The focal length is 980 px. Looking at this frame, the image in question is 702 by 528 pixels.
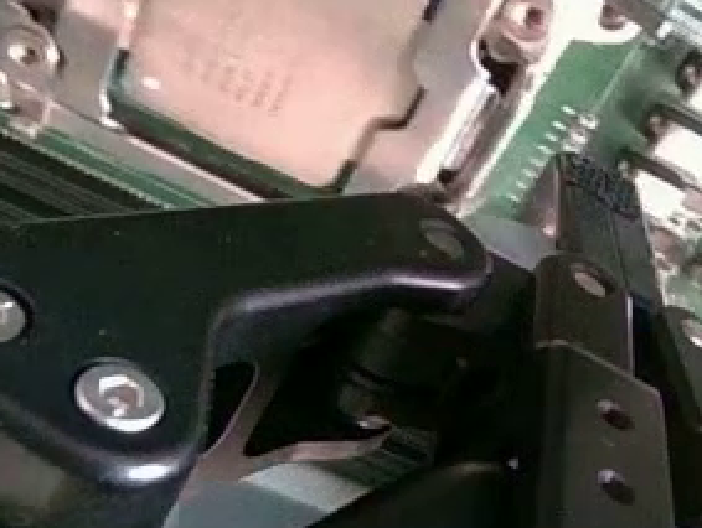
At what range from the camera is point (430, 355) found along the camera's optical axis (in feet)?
0.365

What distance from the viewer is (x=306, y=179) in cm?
17.2

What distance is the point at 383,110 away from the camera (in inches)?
6.41

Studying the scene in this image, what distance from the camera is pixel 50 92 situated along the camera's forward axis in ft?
0.569

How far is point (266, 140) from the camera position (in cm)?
16.8

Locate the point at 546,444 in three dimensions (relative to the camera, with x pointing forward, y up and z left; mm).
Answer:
(84, -16, -17)

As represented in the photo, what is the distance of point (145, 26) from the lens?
16.2 centimetres

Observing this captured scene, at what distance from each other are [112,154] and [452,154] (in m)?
0.061

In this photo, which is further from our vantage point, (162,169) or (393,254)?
(162,169)

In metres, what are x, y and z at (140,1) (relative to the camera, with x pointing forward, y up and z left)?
(0.160, 0.041, 0.032)

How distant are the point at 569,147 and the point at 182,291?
9.7 cm

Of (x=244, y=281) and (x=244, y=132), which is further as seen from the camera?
(x=244, y=132)

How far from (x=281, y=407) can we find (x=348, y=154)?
6.8 cm

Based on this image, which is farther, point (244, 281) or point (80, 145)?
point (80, 145)

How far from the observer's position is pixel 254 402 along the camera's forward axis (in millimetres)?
104

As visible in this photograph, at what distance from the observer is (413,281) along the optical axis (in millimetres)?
107

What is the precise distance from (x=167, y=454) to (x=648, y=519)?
39 mm

